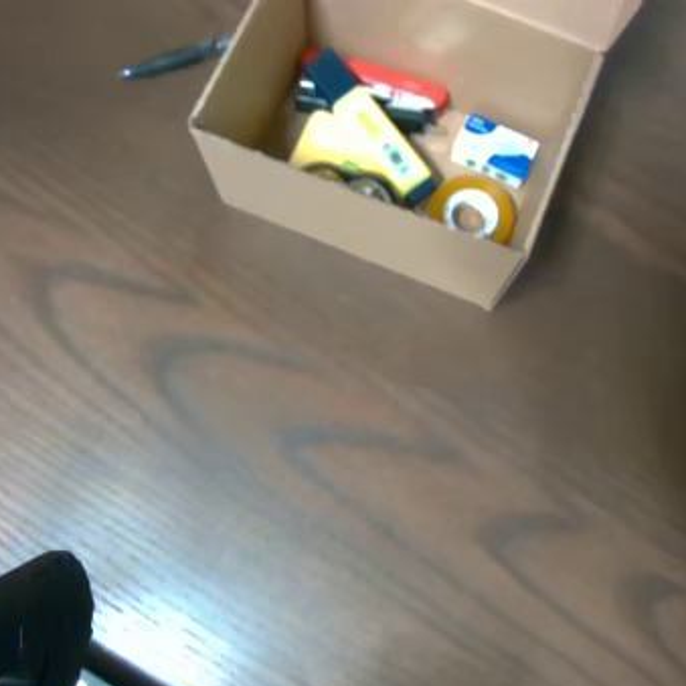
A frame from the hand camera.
gripper tip distance to the highlighter @ (355, 110): 37.7 centimeters
